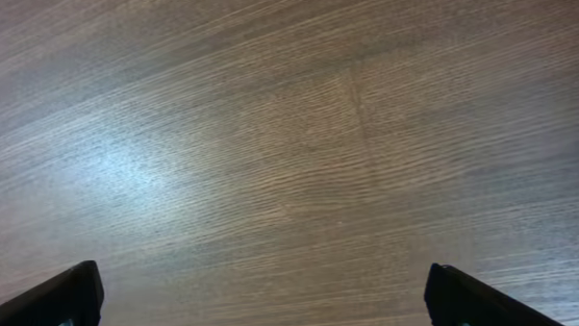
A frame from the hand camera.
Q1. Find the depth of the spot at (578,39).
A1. 23.3 cm

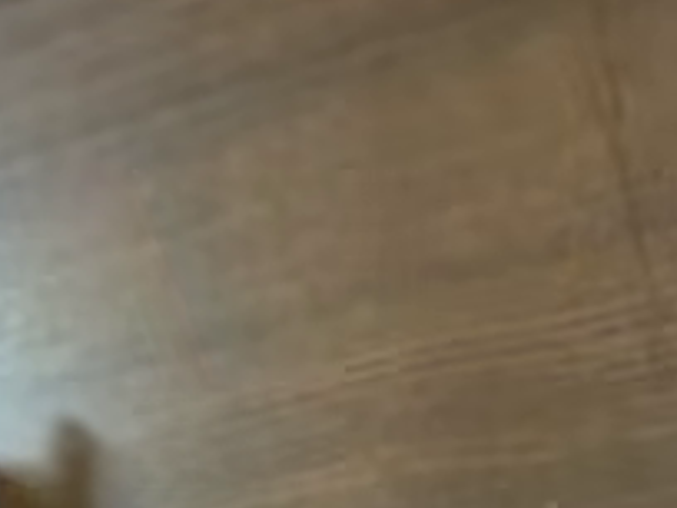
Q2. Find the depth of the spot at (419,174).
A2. 26.4 cm

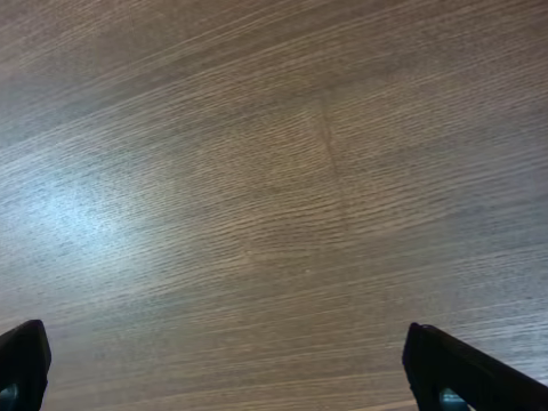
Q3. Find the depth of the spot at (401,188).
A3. 25.8 cm

